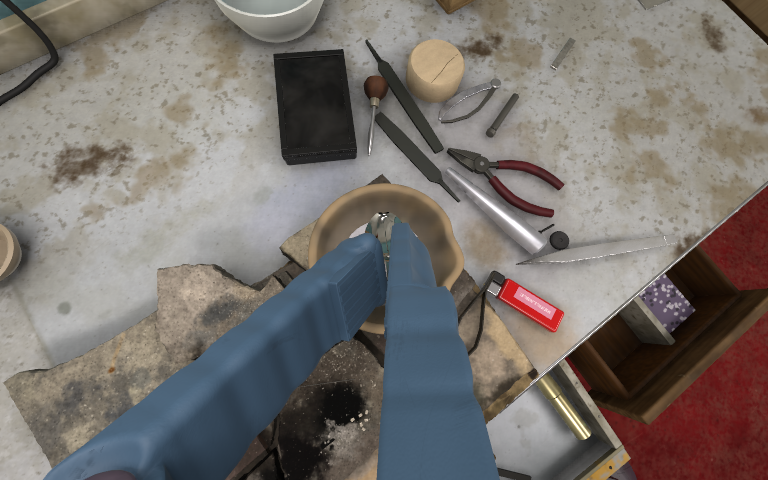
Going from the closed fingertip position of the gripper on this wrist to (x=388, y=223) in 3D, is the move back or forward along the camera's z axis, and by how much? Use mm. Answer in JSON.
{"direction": "forward", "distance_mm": 33}

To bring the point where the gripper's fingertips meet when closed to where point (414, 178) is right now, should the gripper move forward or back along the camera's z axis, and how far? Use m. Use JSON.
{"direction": "forward", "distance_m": 0.151}

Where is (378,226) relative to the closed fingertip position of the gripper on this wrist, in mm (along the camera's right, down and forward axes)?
(-10, -16, 31)

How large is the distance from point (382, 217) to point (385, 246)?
0.91 inches

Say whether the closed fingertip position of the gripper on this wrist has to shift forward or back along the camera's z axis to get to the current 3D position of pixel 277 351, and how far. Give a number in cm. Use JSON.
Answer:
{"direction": "back", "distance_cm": 7.7}

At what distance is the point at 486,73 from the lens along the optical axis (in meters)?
0.380

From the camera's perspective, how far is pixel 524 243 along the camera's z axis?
1.050 feet

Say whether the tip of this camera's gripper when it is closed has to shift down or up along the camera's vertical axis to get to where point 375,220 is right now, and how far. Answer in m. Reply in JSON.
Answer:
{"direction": "up", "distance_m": 0.020}

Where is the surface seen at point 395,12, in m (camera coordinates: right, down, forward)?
(0.013, -0.266, 0.390)

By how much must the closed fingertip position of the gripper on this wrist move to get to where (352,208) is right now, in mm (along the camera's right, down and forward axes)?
(-30, -31, 63)

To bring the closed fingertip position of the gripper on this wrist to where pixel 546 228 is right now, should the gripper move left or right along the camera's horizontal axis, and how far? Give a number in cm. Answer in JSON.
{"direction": "right", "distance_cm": 15.9}

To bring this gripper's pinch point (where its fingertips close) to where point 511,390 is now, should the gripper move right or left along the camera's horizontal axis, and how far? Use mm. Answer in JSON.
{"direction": "right", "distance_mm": 108}

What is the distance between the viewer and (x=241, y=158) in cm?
33.7

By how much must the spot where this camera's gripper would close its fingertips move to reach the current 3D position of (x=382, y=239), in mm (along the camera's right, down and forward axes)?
(-7, -7, 26)

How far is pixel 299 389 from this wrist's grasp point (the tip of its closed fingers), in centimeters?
14.8

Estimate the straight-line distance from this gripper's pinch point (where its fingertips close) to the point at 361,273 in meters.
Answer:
0.042

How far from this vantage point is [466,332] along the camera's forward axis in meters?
0.292

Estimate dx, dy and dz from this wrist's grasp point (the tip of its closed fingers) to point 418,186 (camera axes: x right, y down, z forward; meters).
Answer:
(0.030, -0.062, 0.149)
